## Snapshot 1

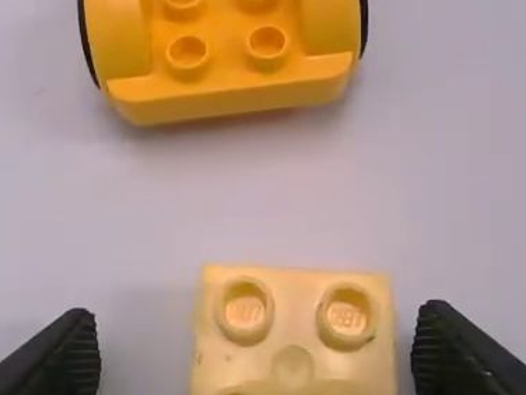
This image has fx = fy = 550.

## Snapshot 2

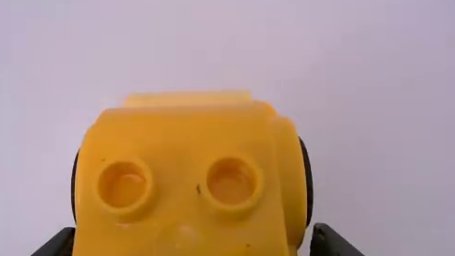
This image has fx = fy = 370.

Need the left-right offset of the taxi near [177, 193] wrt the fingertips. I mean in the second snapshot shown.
Left 3 millimetres

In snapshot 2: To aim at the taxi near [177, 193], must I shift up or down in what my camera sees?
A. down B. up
B.

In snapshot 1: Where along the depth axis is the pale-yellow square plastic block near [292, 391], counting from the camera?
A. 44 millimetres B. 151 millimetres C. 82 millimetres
C.

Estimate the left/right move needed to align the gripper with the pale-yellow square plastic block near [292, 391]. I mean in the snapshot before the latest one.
Right 5 millimetres

